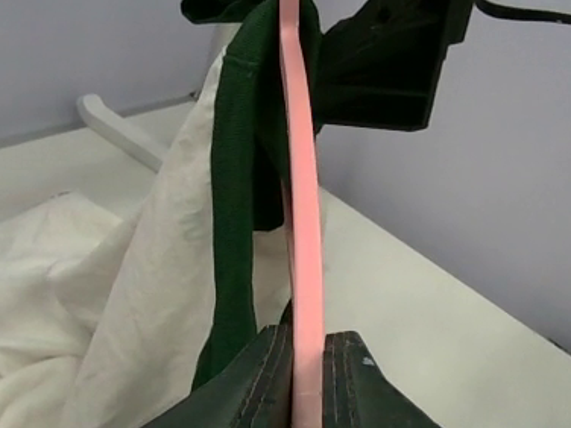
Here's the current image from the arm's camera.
please estimate depth for the spot at (400, 26)
23.6 cm
I'd like to know which is nearer the camera: the spot at (248, 82) or the spot at (419, 231).
the spot at (248, 82)
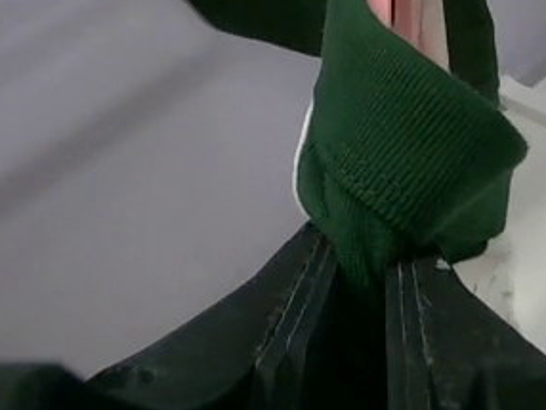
please estimate depth for the spot at (310, 75)
75.4 cm
I'd like to know which is nearer the camera: the spot at (21, 18) or the spot at (401, 279).
the spot at (401, 279)
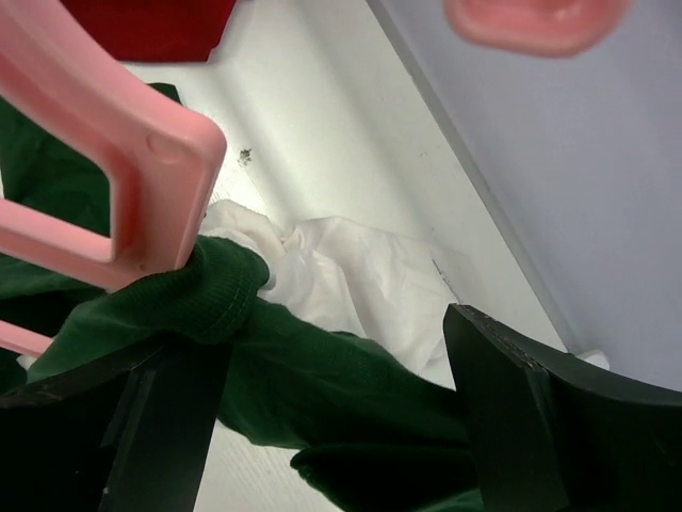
please estimate depth for the spot at (28, 219)
10.0 cm
I'd like to know which is nearer the camera: the spot at (410, 273) or the spot at (204, 485).
the spot at (204, 485)
